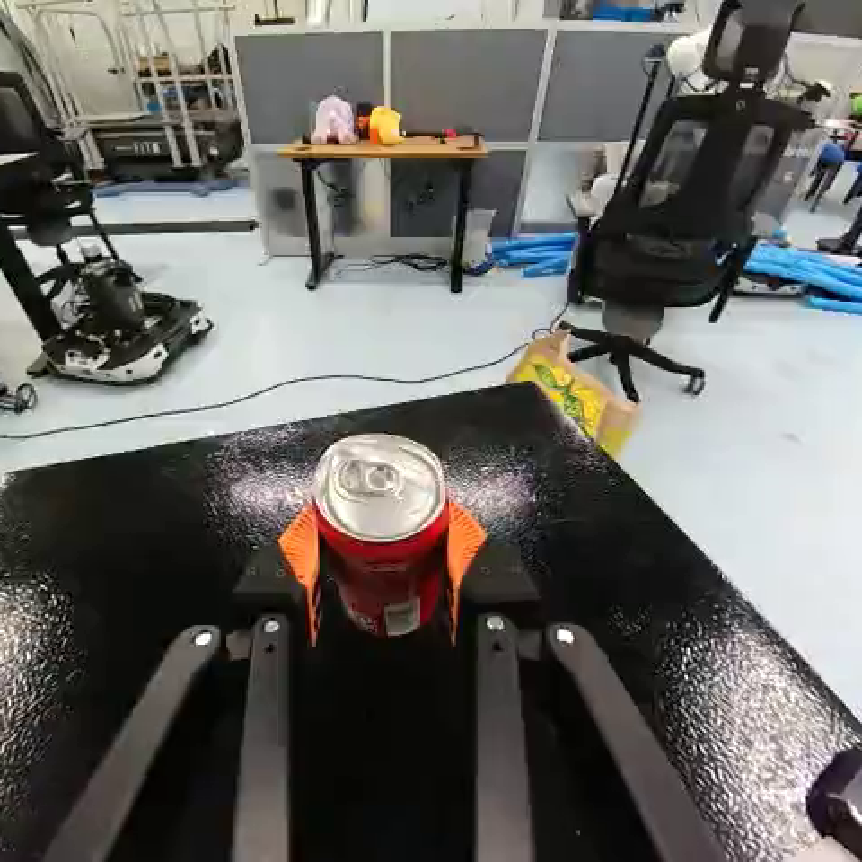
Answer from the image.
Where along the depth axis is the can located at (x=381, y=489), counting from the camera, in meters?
0.177 m.
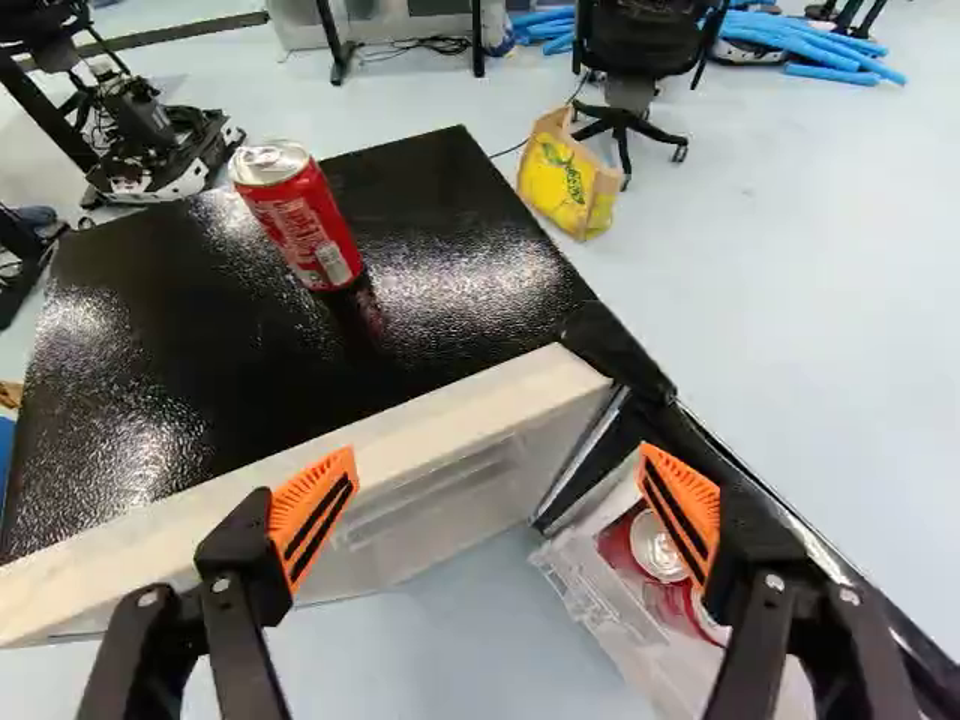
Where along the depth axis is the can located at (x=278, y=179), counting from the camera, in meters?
0.235 m.
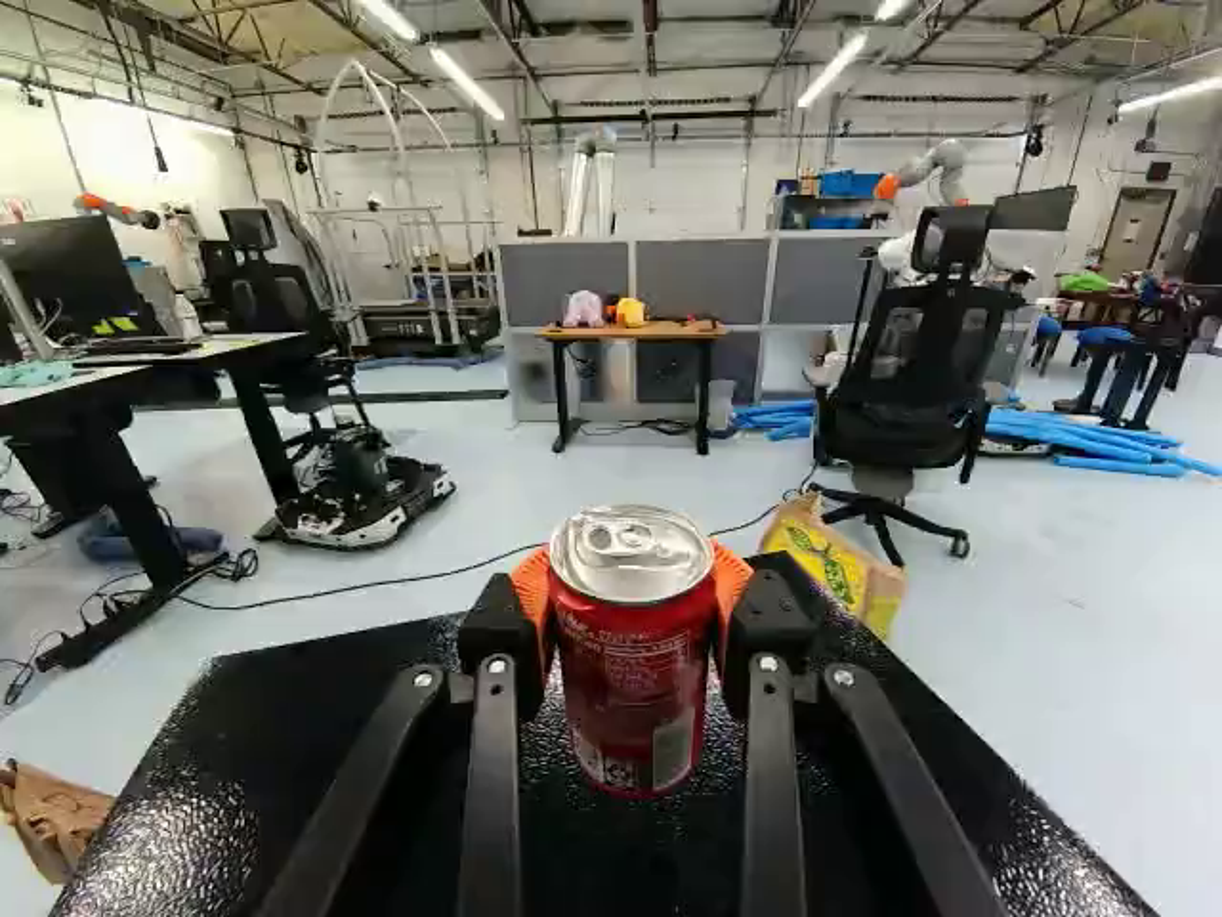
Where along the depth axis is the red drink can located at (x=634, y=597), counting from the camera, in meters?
0.134 m.
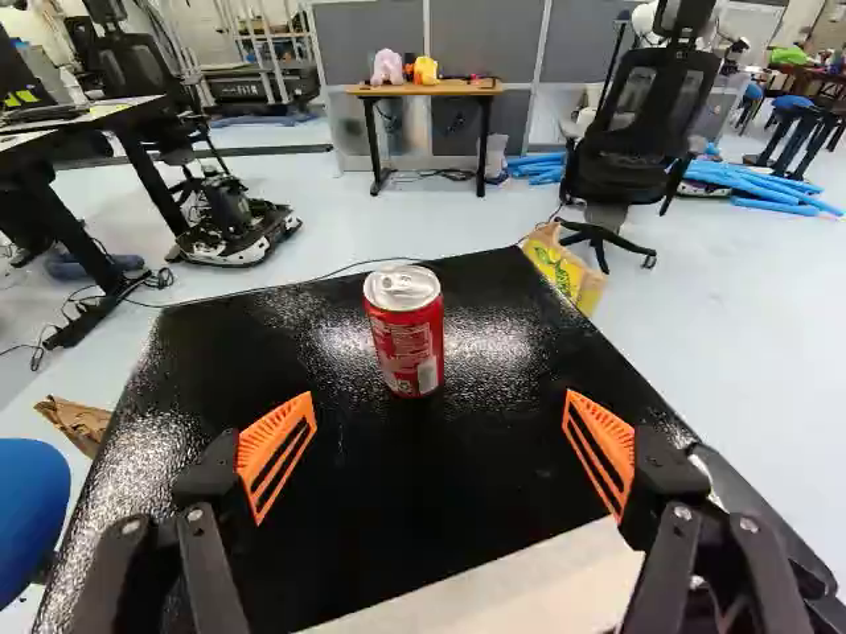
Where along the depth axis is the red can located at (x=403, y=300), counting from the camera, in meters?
0.216 m.
